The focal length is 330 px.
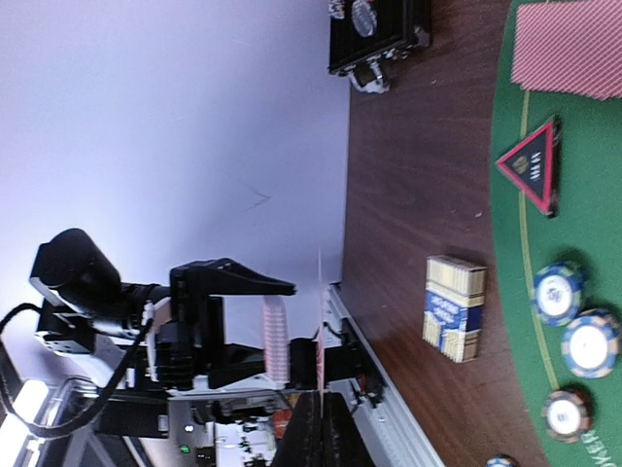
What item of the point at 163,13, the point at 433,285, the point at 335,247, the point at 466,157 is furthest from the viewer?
the point at 335,247

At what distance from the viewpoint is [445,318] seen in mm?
293

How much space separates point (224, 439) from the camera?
3767mm

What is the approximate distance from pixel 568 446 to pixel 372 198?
417 millimetres

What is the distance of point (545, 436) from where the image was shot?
0.571ft

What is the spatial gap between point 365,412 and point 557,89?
1.889 feet

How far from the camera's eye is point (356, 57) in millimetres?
428

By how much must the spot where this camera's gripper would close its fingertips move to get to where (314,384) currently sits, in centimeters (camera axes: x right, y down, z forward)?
(-0.4, 20.1, 41.8)

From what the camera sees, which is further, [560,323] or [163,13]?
[163,13]

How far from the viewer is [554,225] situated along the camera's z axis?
0.605 ft

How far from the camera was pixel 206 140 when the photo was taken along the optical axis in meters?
0.591

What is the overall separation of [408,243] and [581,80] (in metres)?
0.283

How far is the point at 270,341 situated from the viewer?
0.757 ft

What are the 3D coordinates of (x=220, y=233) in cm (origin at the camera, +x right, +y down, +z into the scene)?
(-19.6, 0.4, 66.0)

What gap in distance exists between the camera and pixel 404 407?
1.337 feet

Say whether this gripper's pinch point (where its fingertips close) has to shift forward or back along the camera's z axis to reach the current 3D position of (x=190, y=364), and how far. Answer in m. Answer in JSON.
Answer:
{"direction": "forward", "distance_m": 0.087}

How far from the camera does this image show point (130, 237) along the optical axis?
624mm

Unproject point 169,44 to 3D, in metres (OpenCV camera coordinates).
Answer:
(-0.274, -0.350, 0.509)

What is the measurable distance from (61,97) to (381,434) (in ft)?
2.846

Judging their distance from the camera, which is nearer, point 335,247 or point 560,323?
point 560,323

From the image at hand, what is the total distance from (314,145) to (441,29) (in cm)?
37.5

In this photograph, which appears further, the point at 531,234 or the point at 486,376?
the point at 486,376

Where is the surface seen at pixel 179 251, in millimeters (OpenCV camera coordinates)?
(-287, 43, 655)

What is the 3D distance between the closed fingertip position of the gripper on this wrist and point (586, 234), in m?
0.188

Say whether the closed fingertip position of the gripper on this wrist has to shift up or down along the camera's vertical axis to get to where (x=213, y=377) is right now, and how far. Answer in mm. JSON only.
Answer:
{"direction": "down", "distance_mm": 69}

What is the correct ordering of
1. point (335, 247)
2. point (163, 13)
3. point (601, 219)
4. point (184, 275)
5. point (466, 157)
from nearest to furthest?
point (601, 219) < point (184, 275) < point (466, 157) < point (163, 13) < point (335, 247)

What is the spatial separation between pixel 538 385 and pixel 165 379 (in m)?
0.262
